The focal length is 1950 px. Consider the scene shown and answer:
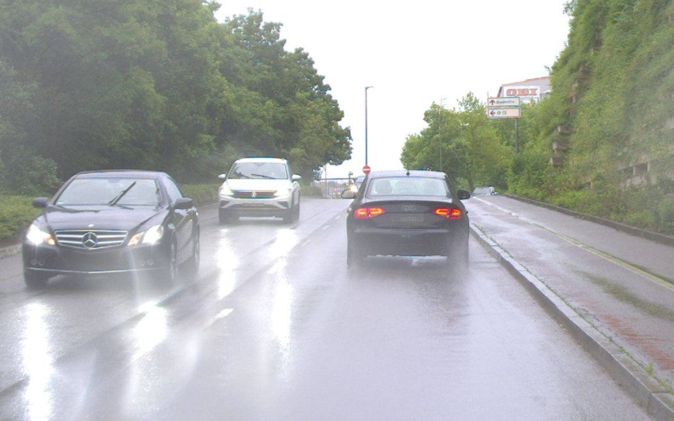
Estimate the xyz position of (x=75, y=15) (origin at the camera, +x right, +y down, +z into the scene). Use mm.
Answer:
(-5605, -4163, 42121)

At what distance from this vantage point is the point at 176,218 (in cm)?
2405

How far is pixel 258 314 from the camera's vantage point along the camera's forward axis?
18.9 meters

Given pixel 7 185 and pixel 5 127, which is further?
pixel 7 185

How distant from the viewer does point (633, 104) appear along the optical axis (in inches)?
1979

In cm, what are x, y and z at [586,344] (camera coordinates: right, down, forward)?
(202, 108, 1579)

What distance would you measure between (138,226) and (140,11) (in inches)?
845

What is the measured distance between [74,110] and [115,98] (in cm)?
170

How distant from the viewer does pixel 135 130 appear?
51.3 m

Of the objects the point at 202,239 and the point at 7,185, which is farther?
the point at 7,185

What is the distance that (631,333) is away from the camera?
15672 mm

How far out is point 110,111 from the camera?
143 ft

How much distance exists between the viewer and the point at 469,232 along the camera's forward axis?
26.8 metres

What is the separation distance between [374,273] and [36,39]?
1650 centimetres

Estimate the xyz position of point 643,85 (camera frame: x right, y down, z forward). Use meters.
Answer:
(7.73, -3.13, 48.94)

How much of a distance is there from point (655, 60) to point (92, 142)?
13.9 metres

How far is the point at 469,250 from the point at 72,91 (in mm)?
19398

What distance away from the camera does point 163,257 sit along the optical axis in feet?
78.2

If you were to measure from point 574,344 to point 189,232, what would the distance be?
28.2ft

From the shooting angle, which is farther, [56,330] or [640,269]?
[640,269]

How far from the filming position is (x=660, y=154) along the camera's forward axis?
45366mm

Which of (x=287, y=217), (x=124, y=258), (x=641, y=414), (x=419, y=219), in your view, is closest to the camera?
(x=641, y=414)

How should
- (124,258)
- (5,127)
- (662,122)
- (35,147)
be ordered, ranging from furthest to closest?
(662,122)
(35,147)
(5,127)
(124,258)
